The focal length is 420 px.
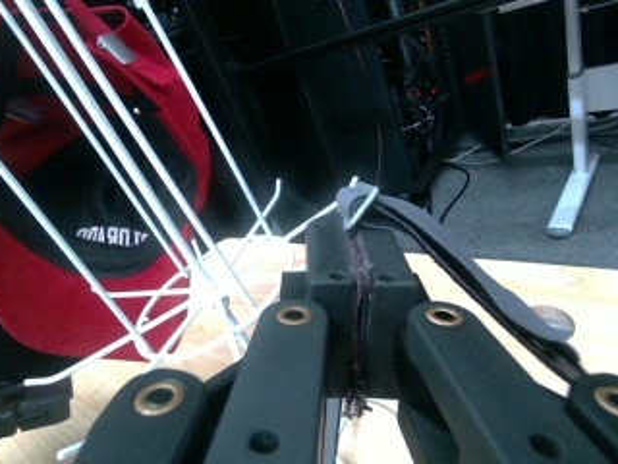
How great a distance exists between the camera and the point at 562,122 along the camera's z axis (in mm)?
1857

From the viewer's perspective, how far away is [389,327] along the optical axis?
81 mm

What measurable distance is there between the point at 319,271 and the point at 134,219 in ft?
1.061

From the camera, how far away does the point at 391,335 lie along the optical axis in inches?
3.22

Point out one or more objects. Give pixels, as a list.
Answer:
- visor [462,277]

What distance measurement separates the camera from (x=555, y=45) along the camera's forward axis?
1727 millimetres

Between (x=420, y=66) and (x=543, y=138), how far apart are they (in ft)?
2.030

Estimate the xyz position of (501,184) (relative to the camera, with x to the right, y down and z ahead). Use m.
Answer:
(0.776, -0.192, 1.705)

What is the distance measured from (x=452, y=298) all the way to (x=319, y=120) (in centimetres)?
126.6

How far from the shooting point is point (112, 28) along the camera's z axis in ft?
0.925

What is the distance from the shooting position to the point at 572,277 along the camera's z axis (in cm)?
41.4

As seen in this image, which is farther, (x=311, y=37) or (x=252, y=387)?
(x=311, y=37)

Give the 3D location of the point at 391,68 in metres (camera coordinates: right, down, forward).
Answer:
(0.341, -0.680, 1.749)

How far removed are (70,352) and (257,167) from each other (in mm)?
1237

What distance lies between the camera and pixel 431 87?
1.917m

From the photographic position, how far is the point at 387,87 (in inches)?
59.26

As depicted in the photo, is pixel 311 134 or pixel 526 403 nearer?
pixel 526 403

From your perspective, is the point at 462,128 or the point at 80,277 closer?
the point at 80,277
